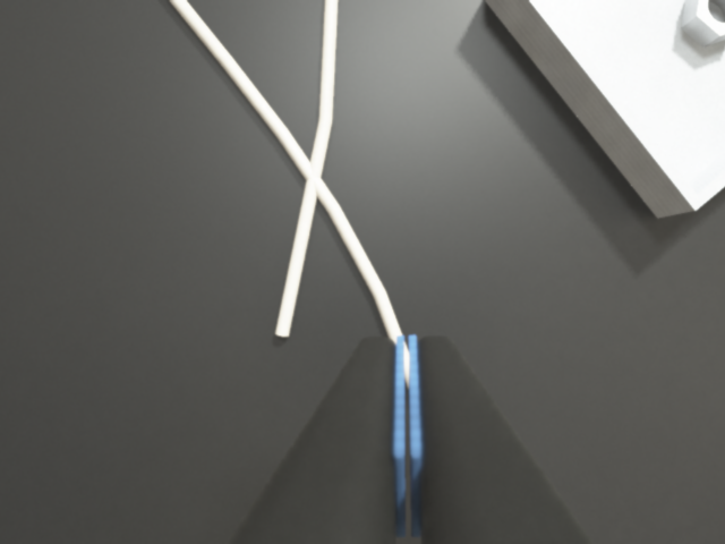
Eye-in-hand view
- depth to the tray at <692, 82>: 15.7 cm
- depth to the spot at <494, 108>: 16.2 cm
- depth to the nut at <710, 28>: 14.9 cm
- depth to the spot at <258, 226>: 16.4 cm
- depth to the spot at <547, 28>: 14.4 cm
